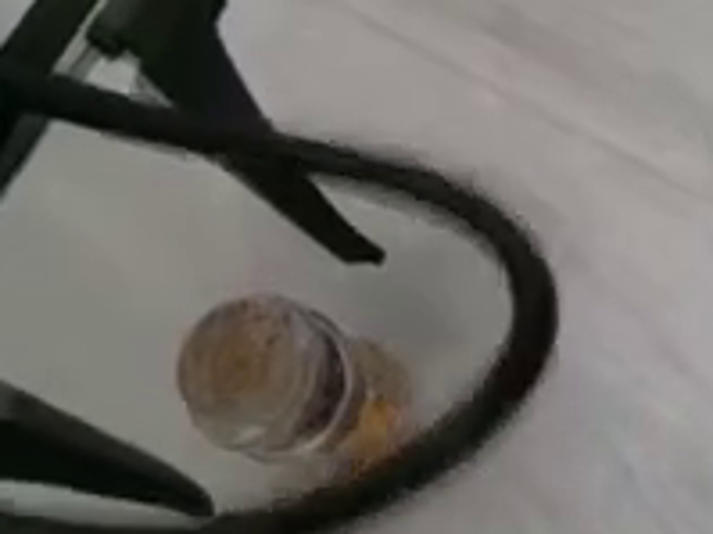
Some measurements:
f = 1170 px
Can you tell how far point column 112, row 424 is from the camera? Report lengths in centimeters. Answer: 37 centimeters
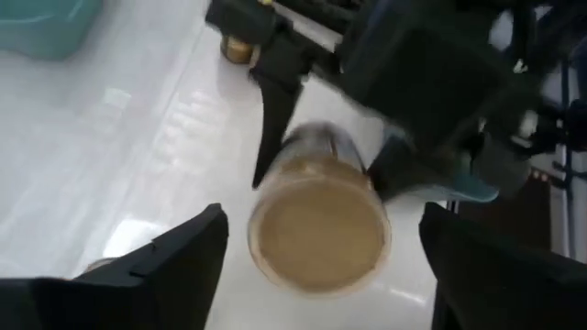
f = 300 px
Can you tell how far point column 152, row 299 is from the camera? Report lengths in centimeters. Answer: 6 centimeters
